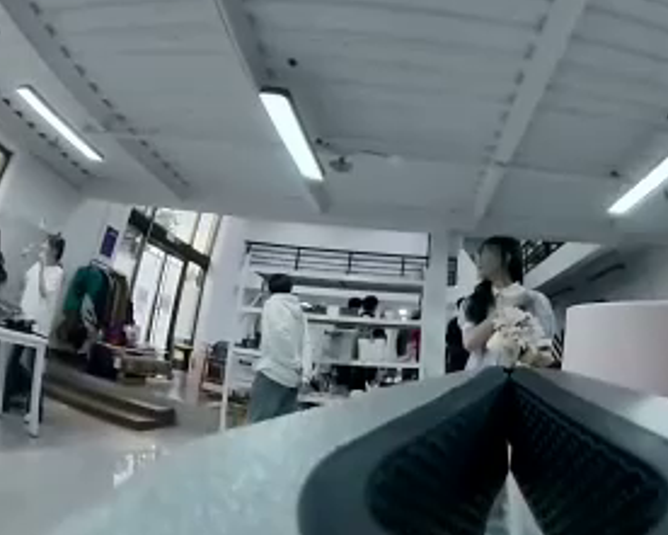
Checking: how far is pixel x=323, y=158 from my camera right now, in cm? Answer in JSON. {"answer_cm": 363.3}
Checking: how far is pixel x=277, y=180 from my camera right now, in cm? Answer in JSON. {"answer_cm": 428.2}
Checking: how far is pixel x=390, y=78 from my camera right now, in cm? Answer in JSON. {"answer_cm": 243.6}
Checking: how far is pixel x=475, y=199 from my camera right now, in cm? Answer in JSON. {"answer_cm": 391.5}
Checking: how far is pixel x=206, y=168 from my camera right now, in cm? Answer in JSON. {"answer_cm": 432.8}
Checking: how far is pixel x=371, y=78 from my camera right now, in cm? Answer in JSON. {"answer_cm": 249.5}
